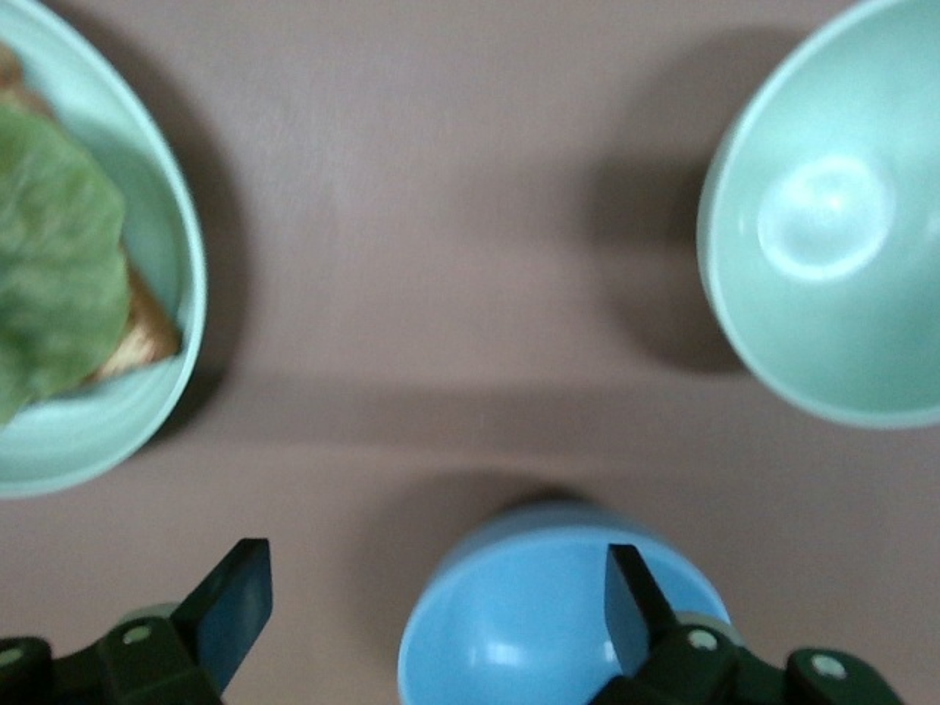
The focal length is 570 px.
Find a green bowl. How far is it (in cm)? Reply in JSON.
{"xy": [837, 221], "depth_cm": 21.7}
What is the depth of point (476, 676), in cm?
27.0
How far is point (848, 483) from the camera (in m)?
0.261
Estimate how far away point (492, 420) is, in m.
0.255
